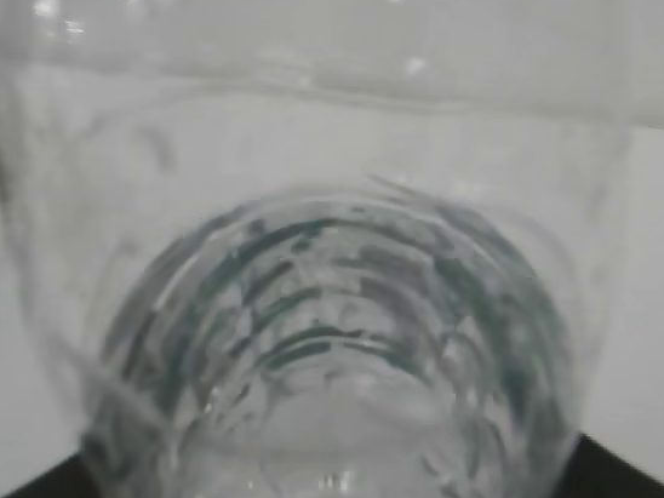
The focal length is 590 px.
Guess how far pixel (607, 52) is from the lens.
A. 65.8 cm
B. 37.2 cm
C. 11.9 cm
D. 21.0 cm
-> B
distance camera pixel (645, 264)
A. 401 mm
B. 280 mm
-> B
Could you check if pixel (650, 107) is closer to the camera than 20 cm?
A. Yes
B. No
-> B
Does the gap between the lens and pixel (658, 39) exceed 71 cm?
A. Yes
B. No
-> B
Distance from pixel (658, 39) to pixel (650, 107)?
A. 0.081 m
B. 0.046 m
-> B
